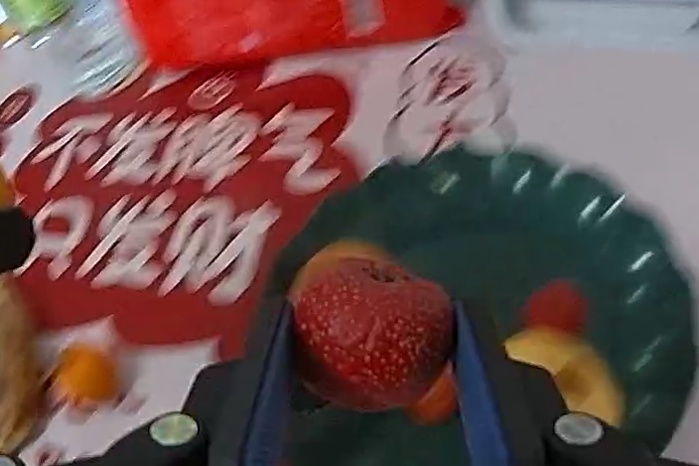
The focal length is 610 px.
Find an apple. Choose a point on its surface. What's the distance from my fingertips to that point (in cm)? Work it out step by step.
Where the fingertips would meet: at (377, 322), depth ≈ 12.9 cm
Apple: at (372, 330), depth ≈ 11.1 cm
Forward = object depth - fingertip depth = 11.1 - 12.9 = -1.8 cm
Right of the fingertips ≈ -0.1 cm
Down from the fingertips ≈ -0.4 cm
Straight-line distance = √(forward² + right² + down²) = √((-1.8)² + (-0.1)² + (-0.4)²) = 1.8 cm
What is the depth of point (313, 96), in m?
0.488
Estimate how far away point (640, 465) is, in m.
0.069
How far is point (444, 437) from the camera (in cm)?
27.9
